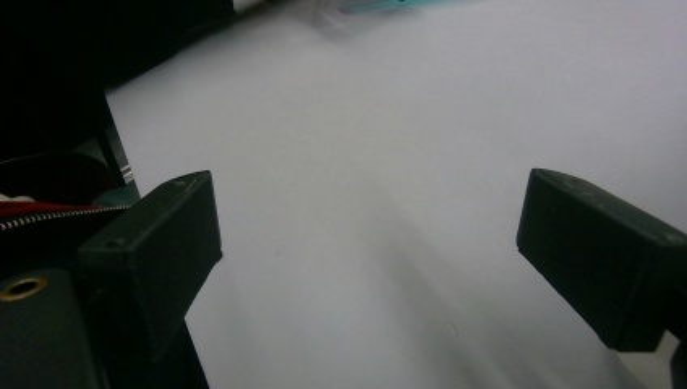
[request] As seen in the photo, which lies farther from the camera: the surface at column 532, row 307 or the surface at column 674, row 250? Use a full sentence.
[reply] Of the surface at column 532, row 307 and the surface at column 674, row 250, the one farther from the camera is the surface at column 532, row 307.
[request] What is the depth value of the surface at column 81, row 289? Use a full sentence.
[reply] The range from the camera to the surface at column 81, row 289 is 2.5 inches.
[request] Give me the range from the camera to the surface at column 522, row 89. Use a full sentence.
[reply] From the lens, the surface at column 522, row 89 is about 8.4 inches away.
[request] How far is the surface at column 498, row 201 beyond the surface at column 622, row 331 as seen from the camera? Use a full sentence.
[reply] The distance from the camera to the surface at column 498, row 201 minus the distance to the surface at column 622, row 331 comes out to 4.0 inches.
